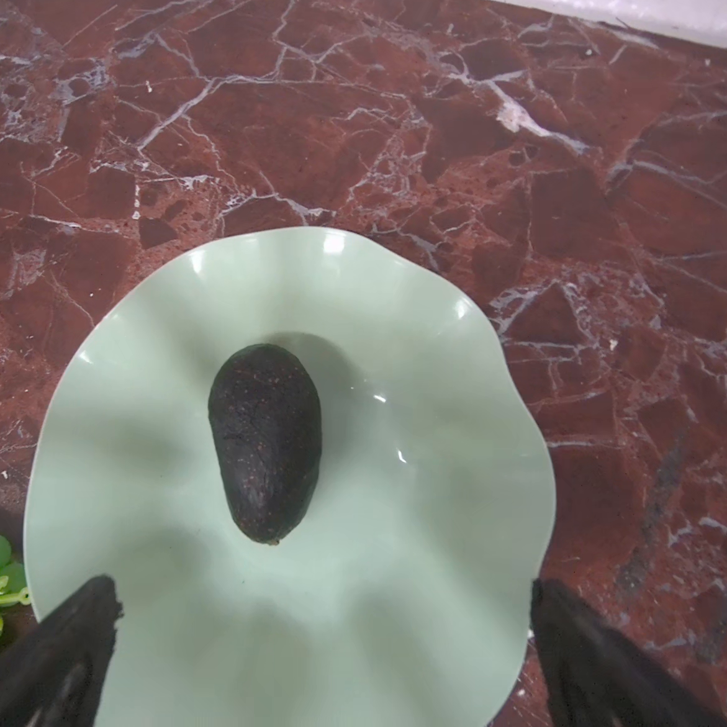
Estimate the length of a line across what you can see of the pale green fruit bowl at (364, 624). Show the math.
Real size ≈ 22.4 cm
Edges: (31, 477), (552, 477)
Size in the image = 552 - 31 = 521 px
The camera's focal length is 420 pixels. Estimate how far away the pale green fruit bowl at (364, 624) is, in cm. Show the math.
Distance = focal length × real size / size in the image = 420 × 22.4 / 521 = 18.1 cm
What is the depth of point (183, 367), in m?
0.230
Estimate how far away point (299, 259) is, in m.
0.217
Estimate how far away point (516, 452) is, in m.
0.182
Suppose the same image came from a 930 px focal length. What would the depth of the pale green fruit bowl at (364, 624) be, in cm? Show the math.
Distance = focal length × real size / size in the image = 930 × 22.4 / 521 = 40.0 cm
